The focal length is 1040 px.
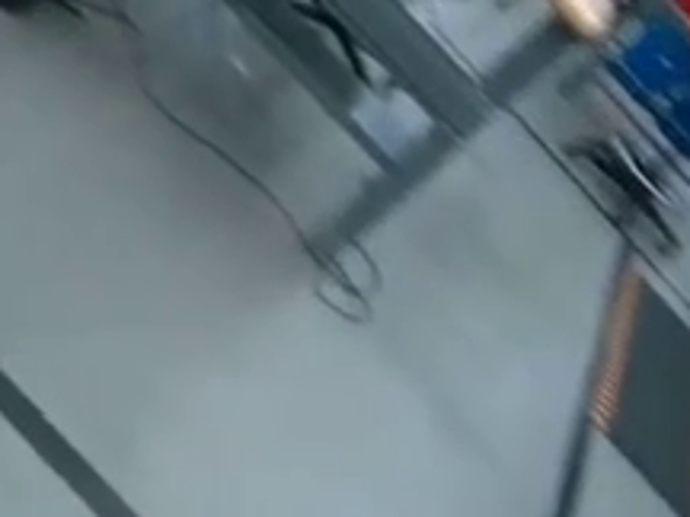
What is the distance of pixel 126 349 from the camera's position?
6.294 feet

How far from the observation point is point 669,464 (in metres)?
3.472

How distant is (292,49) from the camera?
9.519 feet

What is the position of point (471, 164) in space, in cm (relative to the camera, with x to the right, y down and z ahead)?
(42.1, -32.6, 395.3)

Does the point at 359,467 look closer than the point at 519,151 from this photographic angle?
Yes

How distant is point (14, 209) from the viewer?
1937mm

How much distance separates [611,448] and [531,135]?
1729 mm

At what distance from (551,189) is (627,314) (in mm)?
619

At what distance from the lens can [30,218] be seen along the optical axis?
1.950 meters

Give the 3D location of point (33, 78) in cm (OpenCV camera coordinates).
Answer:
(-69.0, -40.2, 226.2)

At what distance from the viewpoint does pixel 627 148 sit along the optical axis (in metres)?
4.816

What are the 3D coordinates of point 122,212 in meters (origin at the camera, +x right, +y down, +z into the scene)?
(-0.477, -0.100, 2.192)

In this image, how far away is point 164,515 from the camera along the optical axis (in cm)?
171.3

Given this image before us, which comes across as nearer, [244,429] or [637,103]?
[244,429]

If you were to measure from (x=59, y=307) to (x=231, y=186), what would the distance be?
824 millimetres

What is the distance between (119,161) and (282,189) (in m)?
0.579

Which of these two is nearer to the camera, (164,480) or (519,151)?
(164,480)

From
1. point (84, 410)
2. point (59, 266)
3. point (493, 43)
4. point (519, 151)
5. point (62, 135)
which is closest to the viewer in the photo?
point (84, 410)

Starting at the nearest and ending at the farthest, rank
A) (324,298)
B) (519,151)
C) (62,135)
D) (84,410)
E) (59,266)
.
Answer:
(84,410) < (59,266) < (62,135) < (324,298) < (519,151)

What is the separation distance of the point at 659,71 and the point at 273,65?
2.076m

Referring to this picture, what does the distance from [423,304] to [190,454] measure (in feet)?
3.984

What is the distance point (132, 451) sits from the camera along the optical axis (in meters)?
1.756

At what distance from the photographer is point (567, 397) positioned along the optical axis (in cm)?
327.0
